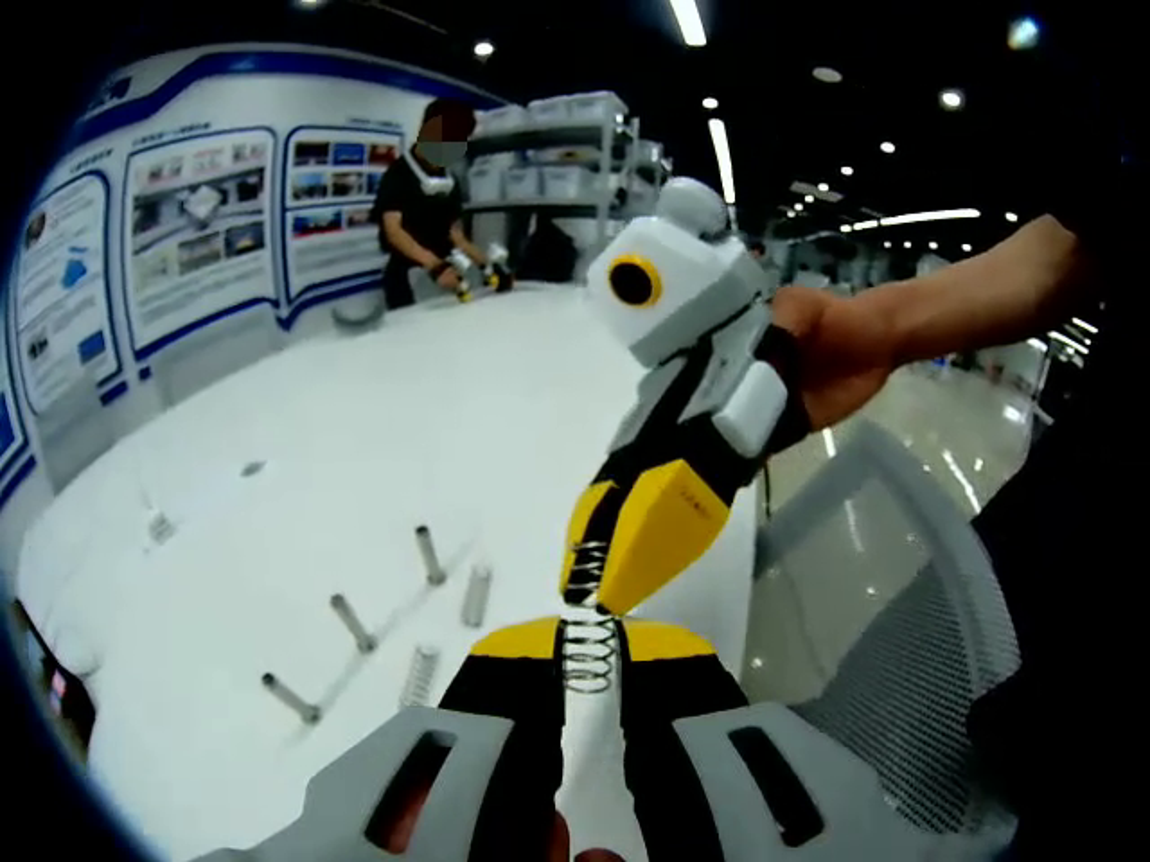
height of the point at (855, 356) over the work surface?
around 215 mm
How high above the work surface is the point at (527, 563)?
around 0 mm
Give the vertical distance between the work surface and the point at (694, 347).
around 203 mm
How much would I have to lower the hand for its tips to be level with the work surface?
around 142 mm
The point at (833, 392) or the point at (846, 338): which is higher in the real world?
the point at (846, 338)
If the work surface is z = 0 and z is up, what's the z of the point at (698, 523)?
around 175 mm
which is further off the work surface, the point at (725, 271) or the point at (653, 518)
the point at (725, 271)
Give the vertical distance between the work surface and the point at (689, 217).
around 265 mm
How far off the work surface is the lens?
around 251 mm
